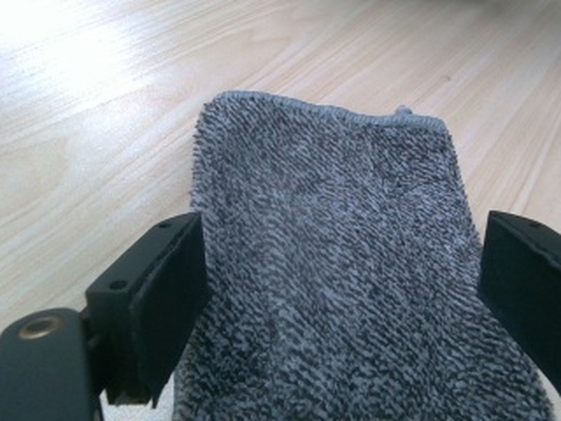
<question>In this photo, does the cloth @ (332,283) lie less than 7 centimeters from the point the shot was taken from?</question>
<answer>No</answer>
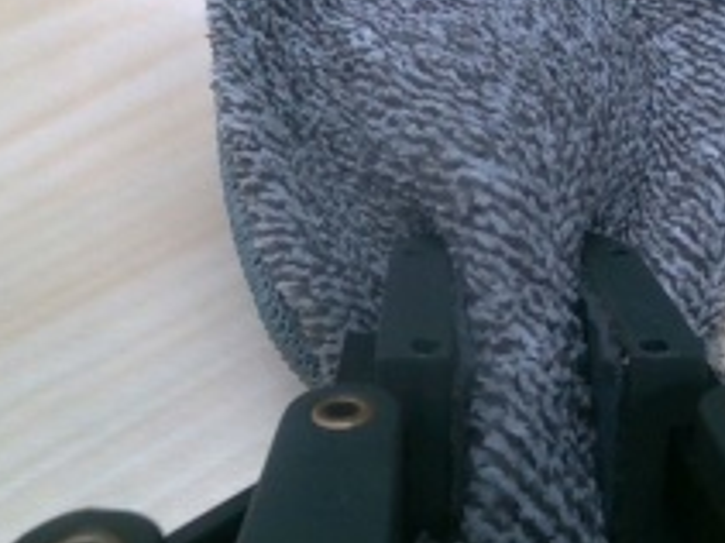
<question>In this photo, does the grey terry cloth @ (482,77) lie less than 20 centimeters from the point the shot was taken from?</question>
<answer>Yes</answer>
